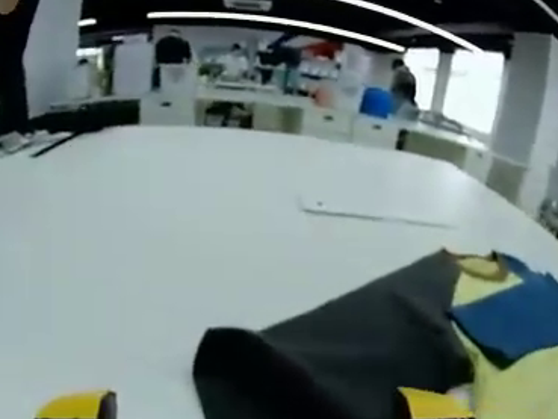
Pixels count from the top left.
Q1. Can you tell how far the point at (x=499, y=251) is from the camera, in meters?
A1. 0.459

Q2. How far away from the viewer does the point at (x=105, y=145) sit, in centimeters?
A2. 70.9

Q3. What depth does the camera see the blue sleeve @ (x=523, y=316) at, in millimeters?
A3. 289

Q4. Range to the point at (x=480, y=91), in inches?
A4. 165.5

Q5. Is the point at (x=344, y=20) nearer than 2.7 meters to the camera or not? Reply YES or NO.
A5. NO

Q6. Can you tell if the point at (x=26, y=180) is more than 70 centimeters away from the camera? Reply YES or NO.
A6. NO

